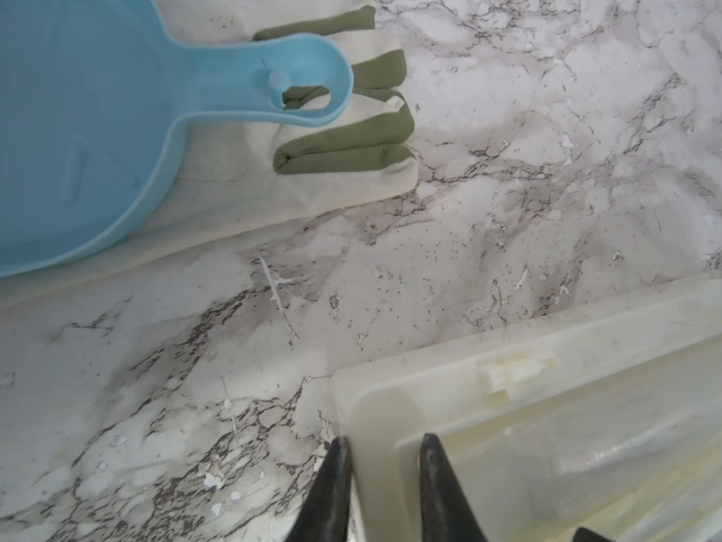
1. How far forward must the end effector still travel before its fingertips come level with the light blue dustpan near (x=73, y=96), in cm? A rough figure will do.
10
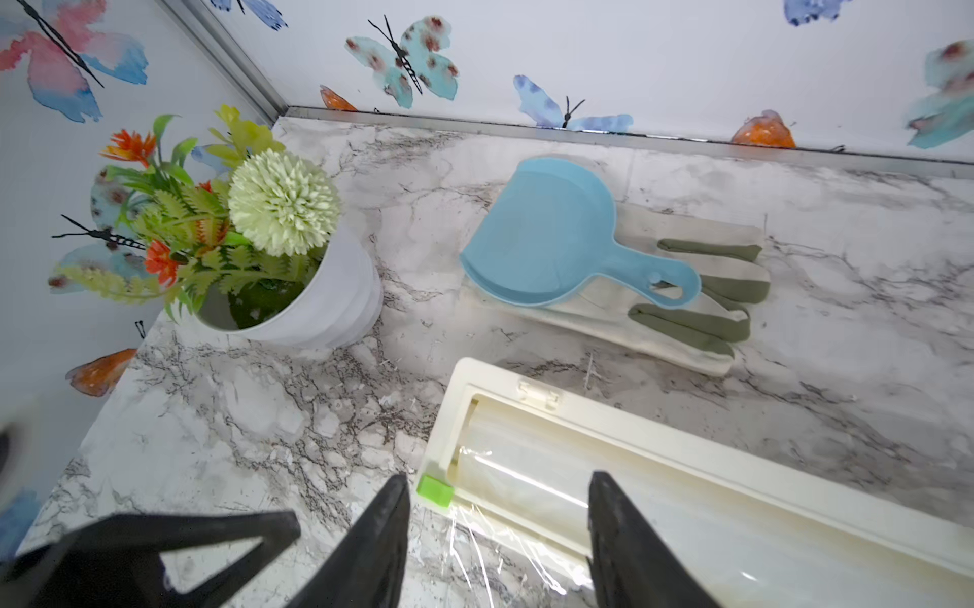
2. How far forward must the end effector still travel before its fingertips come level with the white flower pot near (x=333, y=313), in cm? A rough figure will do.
18
